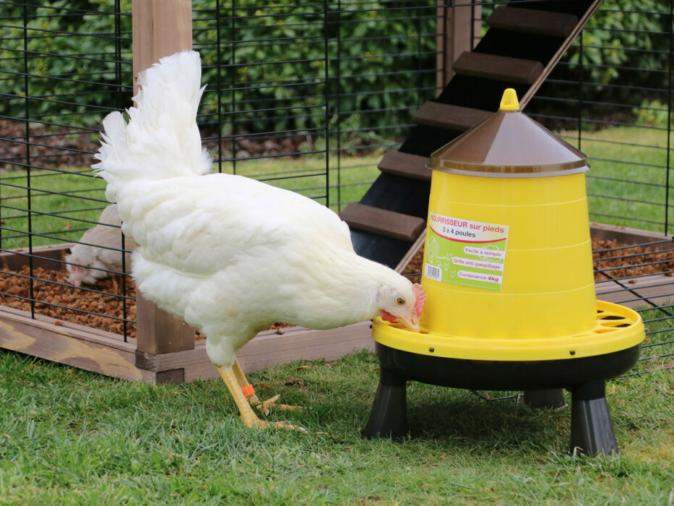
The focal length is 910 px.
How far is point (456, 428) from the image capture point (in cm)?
358

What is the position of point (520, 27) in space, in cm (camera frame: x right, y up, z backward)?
(101, 124, -500)

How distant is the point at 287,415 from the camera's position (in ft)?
12.1

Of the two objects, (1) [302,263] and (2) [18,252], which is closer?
(1) [302,263]

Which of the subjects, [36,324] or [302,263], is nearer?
[302,263]

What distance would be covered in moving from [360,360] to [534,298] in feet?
4.97

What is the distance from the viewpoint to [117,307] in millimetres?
5049

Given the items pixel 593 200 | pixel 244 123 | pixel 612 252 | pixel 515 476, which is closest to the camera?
pixel 515 476

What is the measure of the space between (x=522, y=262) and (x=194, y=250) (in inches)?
48.8

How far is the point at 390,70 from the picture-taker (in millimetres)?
10159

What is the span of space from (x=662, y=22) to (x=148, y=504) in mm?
9927

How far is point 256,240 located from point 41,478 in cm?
110

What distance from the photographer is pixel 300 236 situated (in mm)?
3300

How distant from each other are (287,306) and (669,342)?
2.19m

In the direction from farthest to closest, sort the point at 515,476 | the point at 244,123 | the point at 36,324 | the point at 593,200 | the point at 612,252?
the point at 244,123 > the point at 593,200 > the point at 612,252 > the point at 36,324 > the point at 515,476

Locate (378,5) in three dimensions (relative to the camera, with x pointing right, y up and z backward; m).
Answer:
(0.46, 2.77, -10.13)

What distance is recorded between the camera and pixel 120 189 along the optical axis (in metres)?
3.74

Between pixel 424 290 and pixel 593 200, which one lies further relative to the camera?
pixel 593 200

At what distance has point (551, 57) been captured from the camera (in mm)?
4782

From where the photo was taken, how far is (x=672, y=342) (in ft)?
14.9

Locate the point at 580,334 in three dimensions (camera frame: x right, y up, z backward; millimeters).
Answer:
(863, -288, -3211)

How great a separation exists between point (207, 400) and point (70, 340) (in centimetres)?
85

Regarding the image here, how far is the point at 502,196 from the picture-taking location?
10.3 ft
